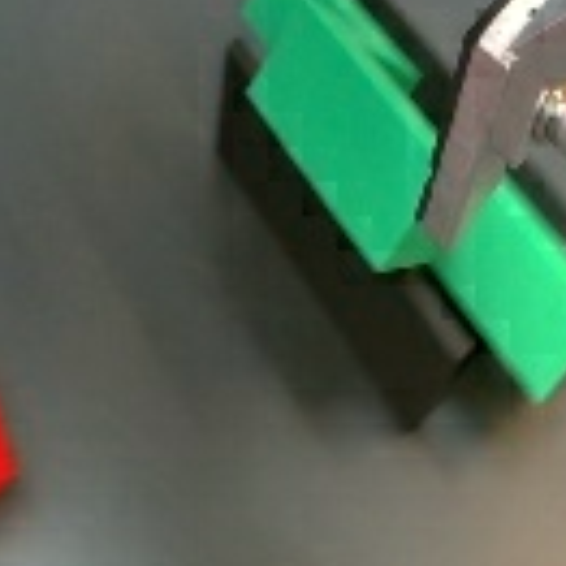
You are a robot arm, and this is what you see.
- distance camera point <41, 149>
Reply in plain English.
- The scene depth at point <41, 149> is 27.6 centimeters.
- Work out how far point <205, 365> is from the camera's viewpoint. Reply in plain English.
- Seen from the camera, point <205, 365> lies at a depth of 25.4 centimeters.
- What is the depth value of point <425, 555>? Reply in plain English.
- The camera is separated from point <425, 555> by 24.2 centimeters.
- Please estimate how far point <257, 421> lies from point <425, 555>. Reply in plain English.
- The segment joining point <257, 421> and point <425, 555> has a length of 6.7 centimeters.
- Could you work out the distance between point <205, 365> and point <41, 149>? Reply in plain English.
- As the crow flies, point <205, 365> to point <41, 149> is 9.9 centimeters.
